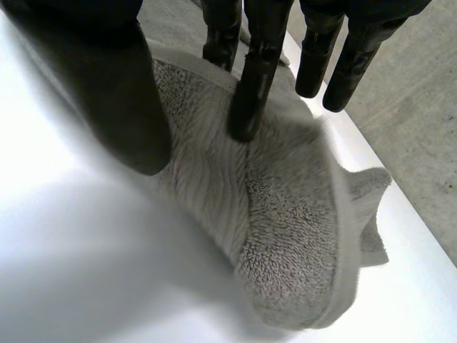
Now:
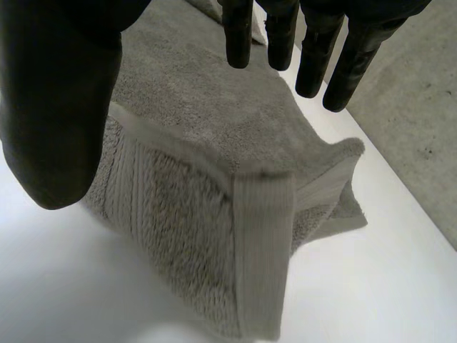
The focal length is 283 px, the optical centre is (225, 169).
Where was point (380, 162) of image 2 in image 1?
[397, 193]
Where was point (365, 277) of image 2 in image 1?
[382, 318]
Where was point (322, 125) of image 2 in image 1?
[339, 151]
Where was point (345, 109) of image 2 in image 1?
[362, 136]
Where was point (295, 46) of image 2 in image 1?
hidden
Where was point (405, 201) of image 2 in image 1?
[422, 236]
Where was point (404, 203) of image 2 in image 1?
[421, 238]
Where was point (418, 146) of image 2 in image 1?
[437, 180]
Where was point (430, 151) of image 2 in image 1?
[450, 186]
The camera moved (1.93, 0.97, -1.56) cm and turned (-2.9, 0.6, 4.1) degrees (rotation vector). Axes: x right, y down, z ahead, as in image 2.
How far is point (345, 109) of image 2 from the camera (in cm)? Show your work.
Match in image 1: (362, 136)
Lens distortion: small
Corrected for the turn = (362, 136) rotated by (2.9, -0.6, -4.1) degrees = (356, 112)
Shift in x = 356 - 345 = 11 px
Pixels from centre = 356 - 225 = 131 px
Depth = (focal length * move right - pixels from centre * move ahead) / shift = (283 * 1.93 - 131 * (-1.56)) / 11 = (546.19 - (-204.36)) / 11 = 750.55 / 11 = 68.2 cm
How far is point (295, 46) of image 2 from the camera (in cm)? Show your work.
Match in image 1: hidden, so can't triangulate
Depth ≈ 76.0 cm
